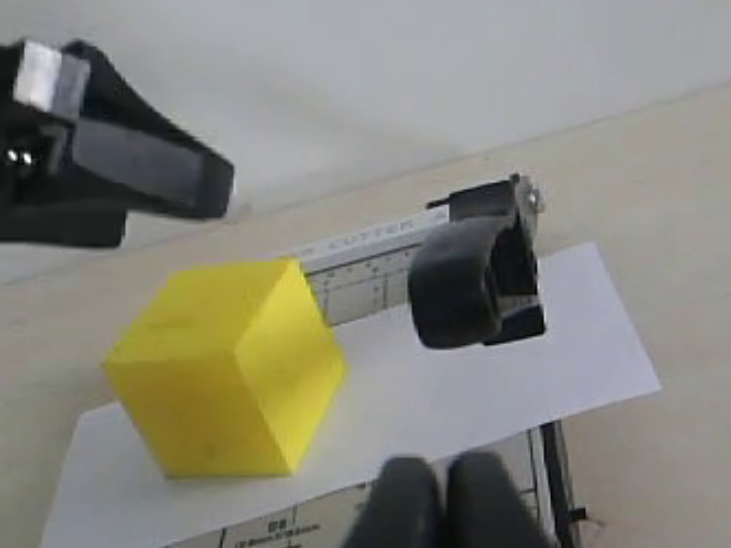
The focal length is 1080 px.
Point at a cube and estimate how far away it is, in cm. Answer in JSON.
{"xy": [225, 375], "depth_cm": 39.8}
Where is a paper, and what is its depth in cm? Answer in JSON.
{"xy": [412, 399], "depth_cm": 43.7}
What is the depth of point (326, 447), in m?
0.429
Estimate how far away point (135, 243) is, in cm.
73.8
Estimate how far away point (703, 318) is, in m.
0.483
